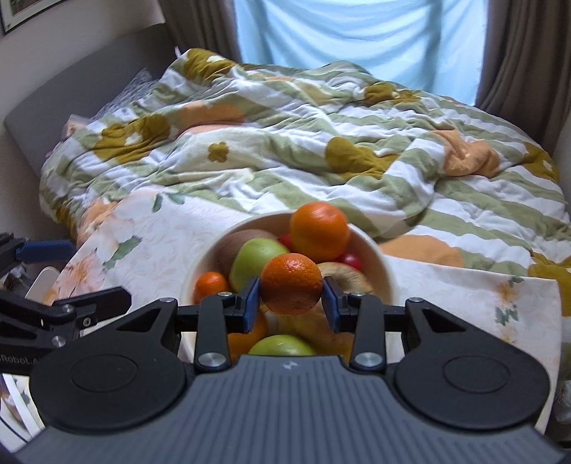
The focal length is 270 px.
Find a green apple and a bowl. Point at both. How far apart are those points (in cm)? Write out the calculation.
Green apple: at (256, 252), depth ≈ 20.1 cm
Bowl: at (377, 273), depth ≈ 23.3 cm
Offset in the image plane ≈ 10.9 cm
Depth offset = 23.3 - 20.1 = 3.2 cm
Distance = sqrt(offset in the image plane^2 + depth offset^2) = sqrt(10.9^2 + 3.2^2) = 11.4 cm
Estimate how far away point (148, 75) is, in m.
1.16
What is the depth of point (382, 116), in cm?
80.6
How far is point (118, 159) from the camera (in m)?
0.80
